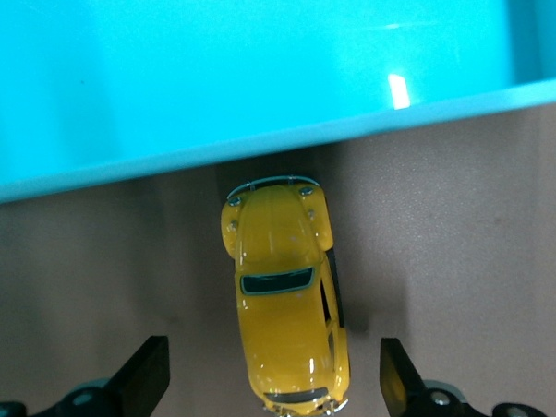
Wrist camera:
Q1. For alignment with the yellow beetle car near [284, 303], how should the TCP move across and up or down in its own frame? I need it in mm.
A1. right 5 and up 28

Q2. Range to the yellow beetle car near [284, 303]? I need it in mm.
A2. 138

